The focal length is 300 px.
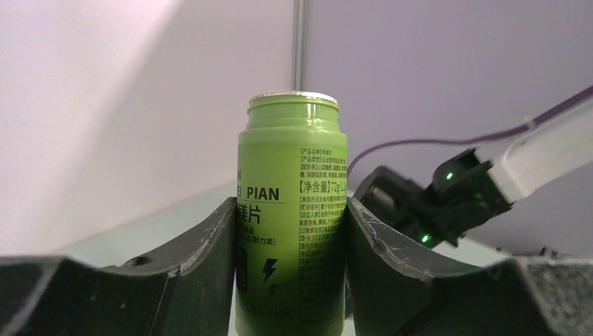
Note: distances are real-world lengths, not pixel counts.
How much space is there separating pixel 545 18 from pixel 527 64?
0.080 meters

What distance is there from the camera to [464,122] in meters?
0.695

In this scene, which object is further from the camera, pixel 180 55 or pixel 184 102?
pixel 184 102

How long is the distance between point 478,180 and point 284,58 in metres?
0.724

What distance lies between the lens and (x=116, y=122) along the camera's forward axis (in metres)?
0.609

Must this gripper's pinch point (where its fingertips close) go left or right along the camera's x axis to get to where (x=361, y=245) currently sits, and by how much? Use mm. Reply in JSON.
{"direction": "right", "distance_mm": 24}

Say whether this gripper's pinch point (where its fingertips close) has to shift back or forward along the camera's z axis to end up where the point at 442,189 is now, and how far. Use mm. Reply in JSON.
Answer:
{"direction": "forward", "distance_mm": 190}

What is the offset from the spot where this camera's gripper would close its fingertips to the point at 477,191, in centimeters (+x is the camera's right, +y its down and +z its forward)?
(19.3, 0.6, 17.0)

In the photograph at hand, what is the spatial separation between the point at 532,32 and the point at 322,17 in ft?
1.662

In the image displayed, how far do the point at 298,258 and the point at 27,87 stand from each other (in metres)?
0.609

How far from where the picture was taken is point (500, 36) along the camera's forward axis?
0.608 m

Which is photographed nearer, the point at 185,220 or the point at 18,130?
the point at 18,130

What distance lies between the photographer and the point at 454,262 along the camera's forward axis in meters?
0.074

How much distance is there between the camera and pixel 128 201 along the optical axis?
2.216ft

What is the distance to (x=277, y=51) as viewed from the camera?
0.881 metres

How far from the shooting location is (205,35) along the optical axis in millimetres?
695

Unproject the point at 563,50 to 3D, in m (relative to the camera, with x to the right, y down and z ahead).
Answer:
(0.491, -0.219, 0.553)

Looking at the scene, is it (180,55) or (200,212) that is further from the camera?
(200,212)

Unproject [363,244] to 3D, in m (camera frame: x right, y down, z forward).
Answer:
(0.022, 0.026, 0.104)

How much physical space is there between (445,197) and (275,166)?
280 mm

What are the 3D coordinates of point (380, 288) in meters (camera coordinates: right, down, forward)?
(0.024, 0.036, 0.089)

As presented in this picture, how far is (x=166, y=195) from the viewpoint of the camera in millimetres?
744

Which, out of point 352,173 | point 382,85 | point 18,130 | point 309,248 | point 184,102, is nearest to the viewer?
point 309,248

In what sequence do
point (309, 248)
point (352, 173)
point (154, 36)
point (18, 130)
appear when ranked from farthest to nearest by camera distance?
point (352, 173) > point (154, 36) > point (18, 130) > point (309, 248)

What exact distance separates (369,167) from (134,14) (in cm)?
68.6

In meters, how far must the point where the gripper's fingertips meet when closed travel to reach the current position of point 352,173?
0.811

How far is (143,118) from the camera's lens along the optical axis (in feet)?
2.122
